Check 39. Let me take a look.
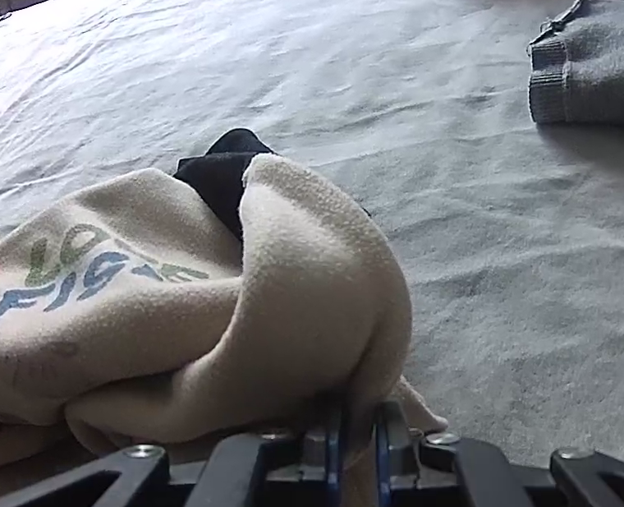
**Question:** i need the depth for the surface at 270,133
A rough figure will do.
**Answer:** The z-distance from the camera to the surface at 270,133 is 44 cm.

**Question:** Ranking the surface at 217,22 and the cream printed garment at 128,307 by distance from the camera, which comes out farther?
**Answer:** Of the surface at 217,22 and the cream printed garment at 128,307, the one with the larger depth is the surface at 217,22.

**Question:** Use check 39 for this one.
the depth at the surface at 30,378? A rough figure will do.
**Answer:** The range from the camera to the surface at 30,378 is 15 cm.

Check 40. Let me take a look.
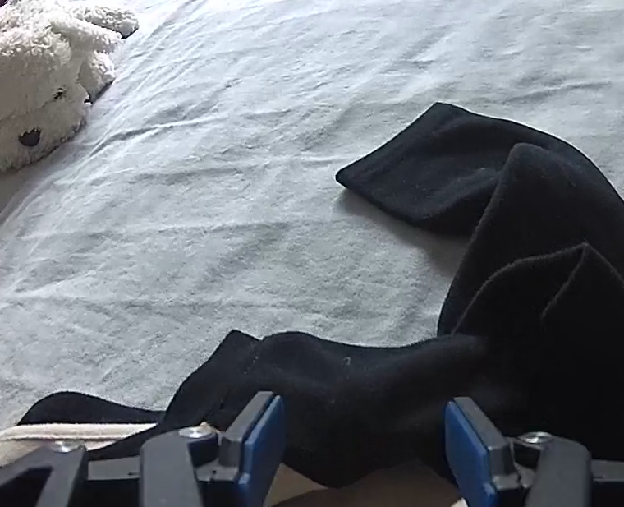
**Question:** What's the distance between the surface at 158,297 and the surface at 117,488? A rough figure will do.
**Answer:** Going straight from the surface at 158,297 to the surface at 117,488 covers 24 cm.

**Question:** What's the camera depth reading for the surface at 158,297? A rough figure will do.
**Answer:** In this image, the depth of the surface at 158,297 is roughly 32 cm.

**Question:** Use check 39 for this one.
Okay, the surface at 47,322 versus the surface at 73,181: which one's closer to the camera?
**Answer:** Of the surface at 47,322 and the surface at 73,181, the one in front from the camera's view is the surface at 47,322.

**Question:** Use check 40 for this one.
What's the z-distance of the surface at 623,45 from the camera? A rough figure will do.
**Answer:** The picture puts the surface at 623,45 at a depth of 38 cm.

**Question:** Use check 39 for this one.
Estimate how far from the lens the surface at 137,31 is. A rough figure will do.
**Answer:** The surface at 137,31 appears at a camera distance of 80 cm.

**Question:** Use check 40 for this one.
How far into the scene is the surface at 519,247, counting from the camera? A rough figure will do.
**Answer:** Measured from the camera, the surface at 519,247 is 24 cm away.

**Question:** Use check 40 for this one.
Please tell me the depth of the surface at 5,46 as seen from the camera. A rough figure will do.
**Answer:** The surface at 5,46 sits 47 cm from the camera.

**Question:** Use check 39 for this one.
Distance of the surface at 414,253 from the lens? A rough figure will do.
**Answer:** The camera sees the surface at 414,253 at a depth of 30 cm.

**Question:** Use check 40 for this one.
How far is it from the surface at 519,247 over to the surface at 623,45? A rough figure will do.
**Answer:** A straight line from the surface at 519,247 to the surface at 623,45 would be 24 cm long.

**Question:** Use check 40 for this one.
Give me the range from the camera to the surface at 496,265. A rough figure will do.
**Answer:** The picture puts the surface at 496,265 at a depth of 24 cm.

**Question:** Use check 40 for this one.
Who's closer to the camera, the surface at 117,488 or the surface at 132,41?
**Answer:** Of the surface at 117,488 and the surface at 132,41, the lower depth value goes to the surface at 117,488.

